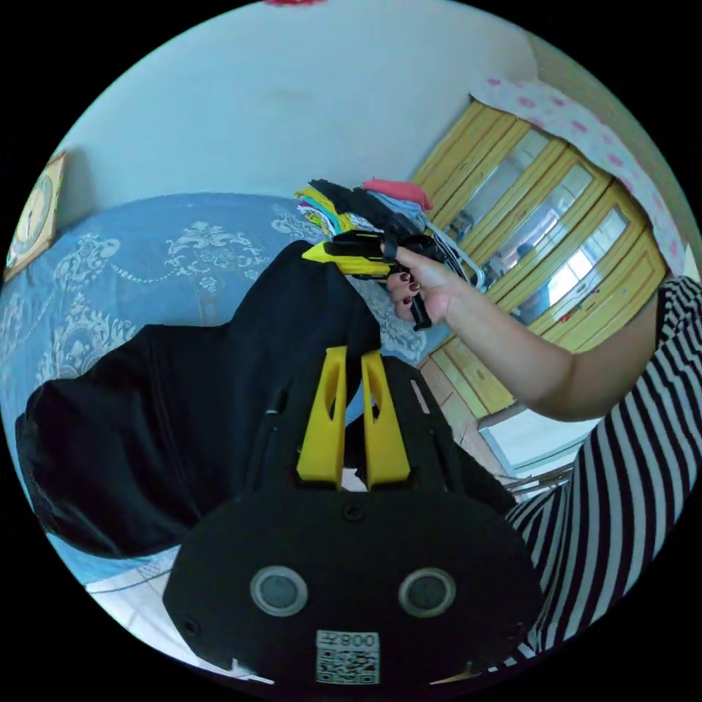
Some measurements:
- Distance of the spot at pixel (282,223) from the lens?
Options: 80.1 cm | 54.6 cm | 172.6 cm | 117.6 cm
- 80.1 cm
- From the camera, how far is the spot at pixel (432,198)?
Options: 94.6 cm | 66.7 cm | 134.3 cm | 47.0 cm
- 134.3 cm
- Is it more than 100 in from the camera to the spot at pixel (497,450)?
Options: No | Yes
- No
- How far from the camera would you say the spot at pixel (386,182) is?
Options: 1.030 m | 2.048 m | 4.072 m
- 1.030 m
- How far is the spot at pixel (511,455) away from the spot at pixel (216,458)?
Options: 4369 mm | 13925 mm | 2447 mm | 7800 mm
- 2447 mm
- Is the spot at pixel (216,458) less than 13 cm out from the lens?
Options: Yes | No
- No
